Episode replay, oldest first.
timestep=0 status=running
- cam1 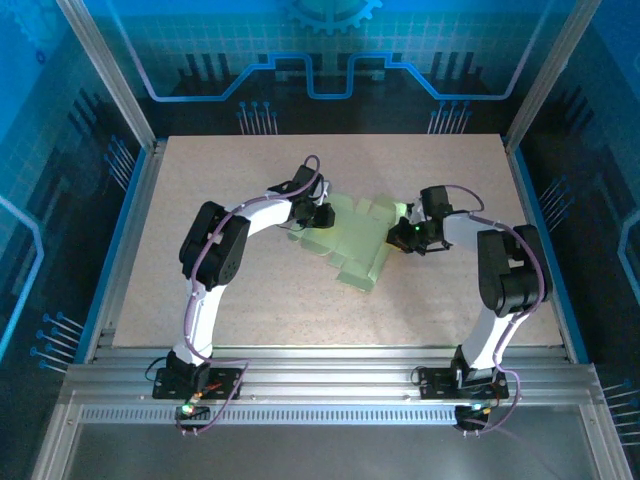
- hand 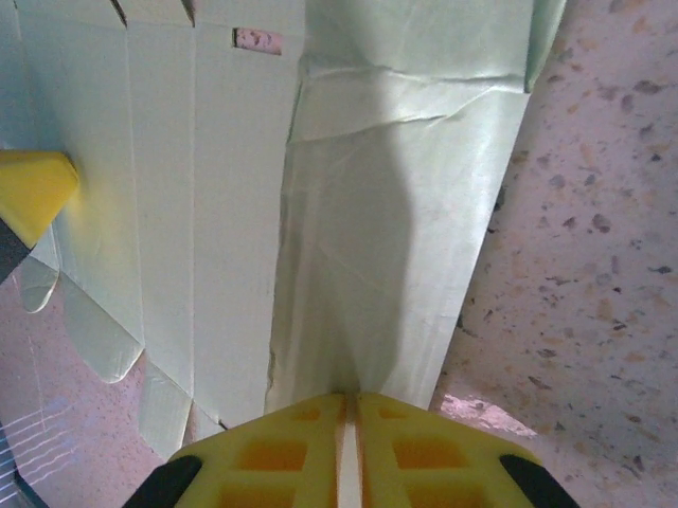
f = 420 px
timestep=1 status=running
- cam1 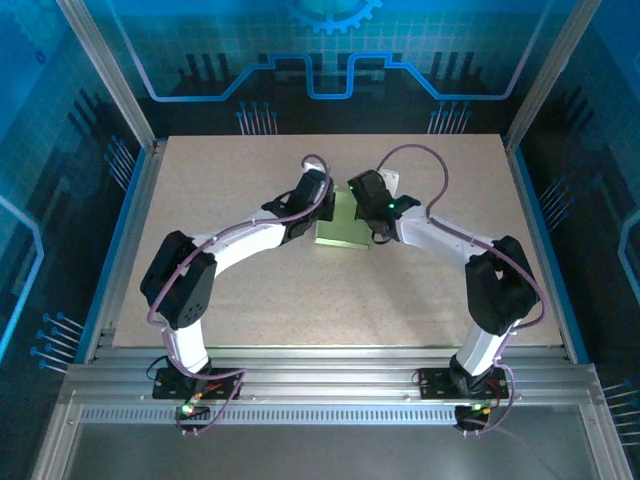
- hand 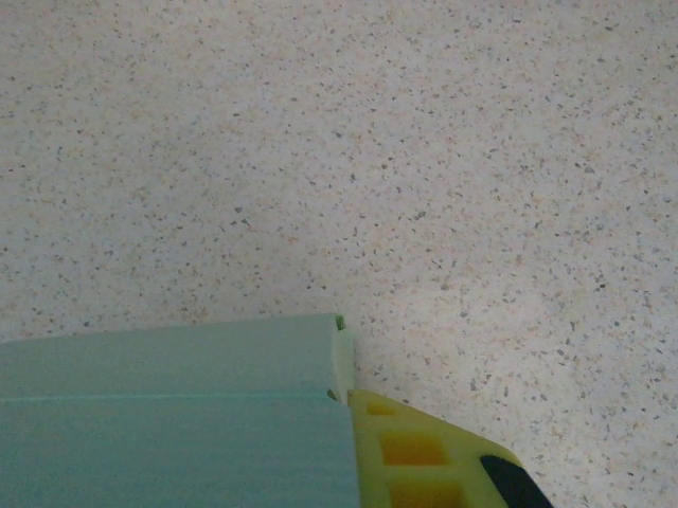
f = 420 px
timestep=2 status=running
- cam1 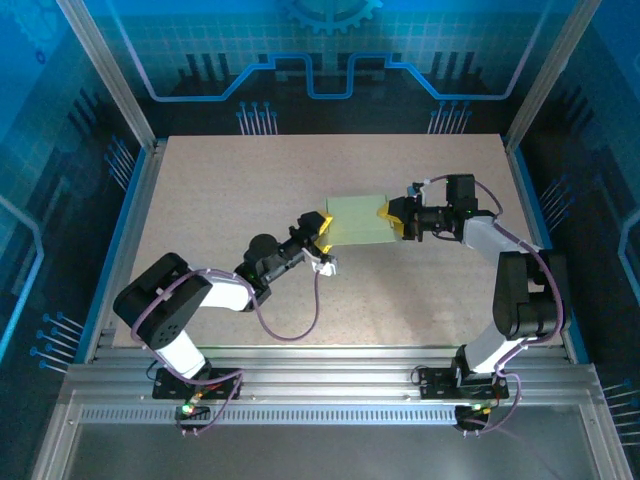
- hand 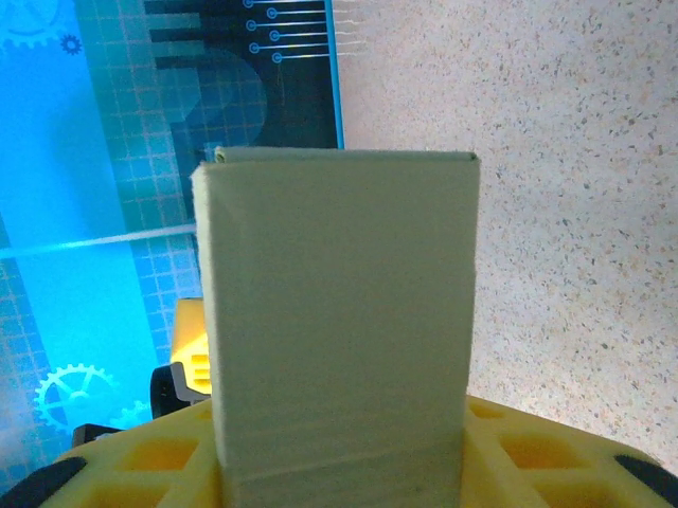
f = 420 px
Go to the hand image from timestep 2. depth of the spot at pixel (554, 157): 0.249 m
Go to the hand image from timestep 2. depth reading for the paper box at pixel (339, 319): 0.061 m
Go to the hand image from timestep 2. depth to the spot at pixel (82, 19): 0.671 m
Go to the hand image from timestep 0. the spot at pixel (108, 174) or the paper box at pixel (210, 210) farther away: the spot at pixel (108, 174)
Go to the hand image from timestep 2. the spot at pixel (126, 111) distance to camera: 0.716 m
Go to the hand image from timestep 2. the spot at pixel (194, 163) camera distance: 0.762 m
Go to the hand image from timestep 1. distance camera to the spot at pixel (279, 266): 0.239 m
